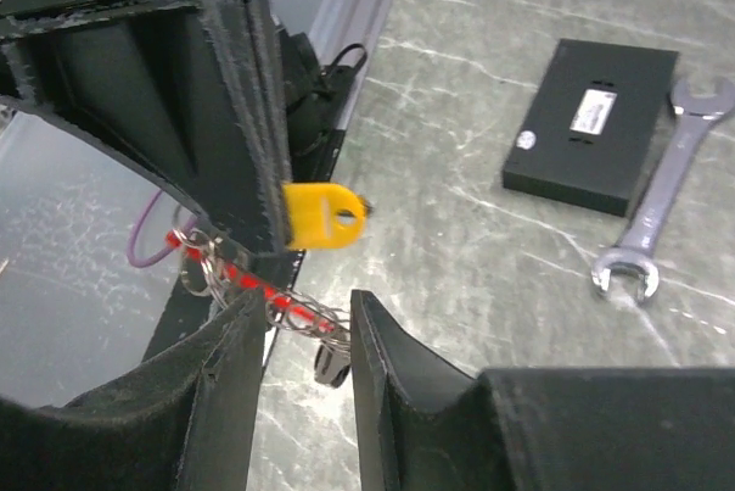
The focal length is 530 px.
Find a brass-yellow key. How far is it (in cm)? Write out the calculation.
Location: (323, 215)
Edge pixels: (289, 216), (366, 216)
Apparent size = 366 - 289 = 77 px
True size ~ 2.5 cm
Depth = focal length * true size / apparent size = 530 * 2.5 / 77 = 17.2 cm
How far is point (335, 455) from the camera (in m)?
0.395
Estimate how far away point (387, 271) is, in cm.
45.5
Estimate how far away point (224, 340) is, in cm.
10.3
